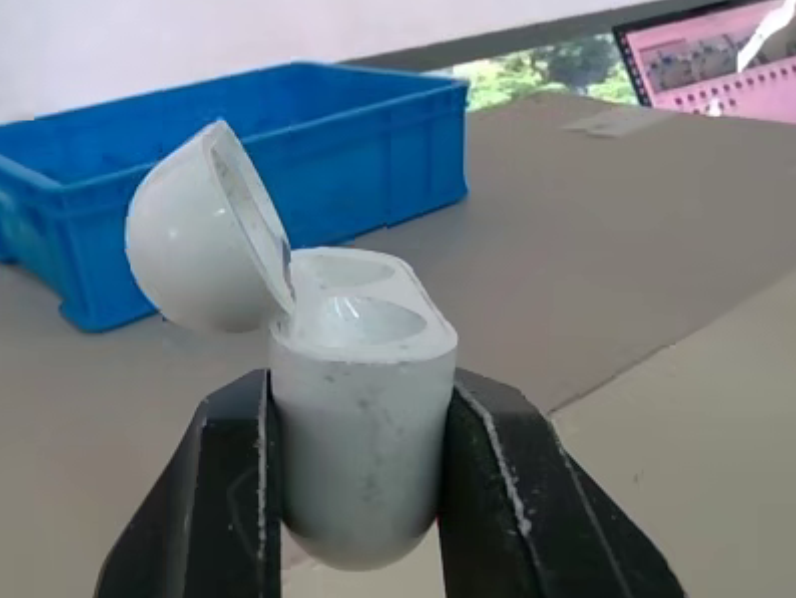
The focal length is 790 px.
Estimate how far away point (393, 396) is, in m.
0.078
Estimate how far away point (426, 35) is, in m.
0.891
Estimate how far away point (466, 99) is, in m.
0.538
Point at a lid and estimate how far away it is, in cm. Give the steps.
Position in the image: (207, 249)
Endpoints: (163, 159), (248, 330)
Size in pixels = sqrt((248 - 163)^2 + (330 - 159)^2) = 191 px
Actual size ≈ 2.1 cm
Depth = focal length * actual size / size in pixels = 790 * 2.1 / 191 = 8.7 cm
